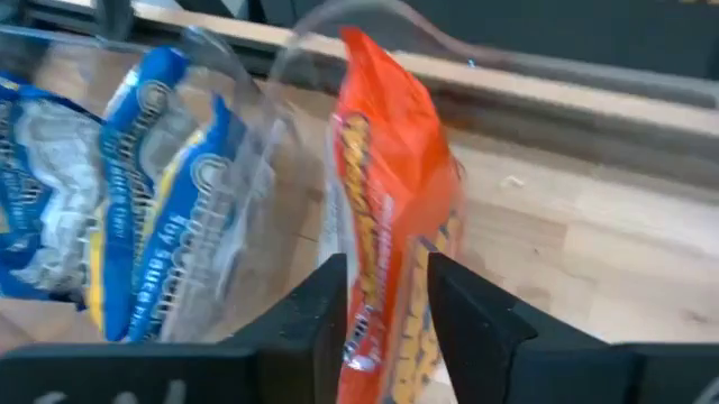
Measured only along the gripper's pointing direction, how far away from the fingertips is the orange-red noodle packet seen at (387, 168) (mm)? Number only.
11
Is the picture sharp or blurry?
Blurry
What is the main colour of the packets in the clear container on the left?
Blue
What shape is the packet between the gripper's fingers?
It is tall and narrow, with a pointed corner at the top.
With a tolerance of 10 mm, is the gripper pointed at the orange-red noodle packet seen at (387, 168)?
no
